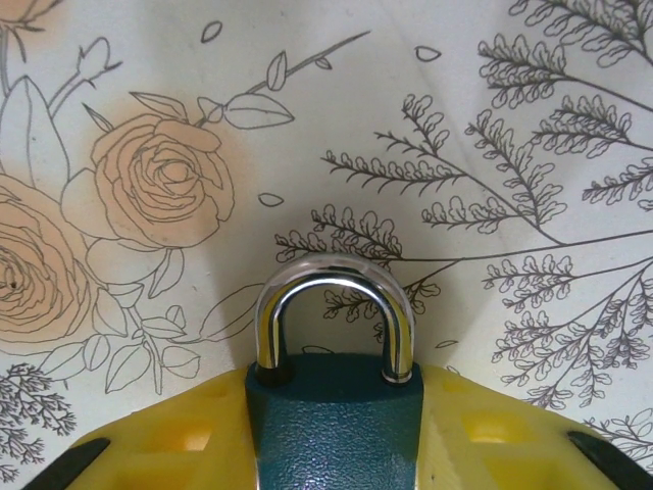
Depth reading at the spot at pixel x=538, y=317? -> Approx. 88mm.
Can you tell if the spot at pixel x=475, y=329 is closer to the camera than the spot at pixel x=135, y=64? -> No.
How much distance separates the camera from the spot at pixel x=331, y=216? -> Approx. 78mm.
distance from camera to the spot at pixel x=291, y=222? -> Approx. 78mm.
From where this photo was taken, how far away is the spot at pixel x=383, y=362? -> Approx. 84mm.
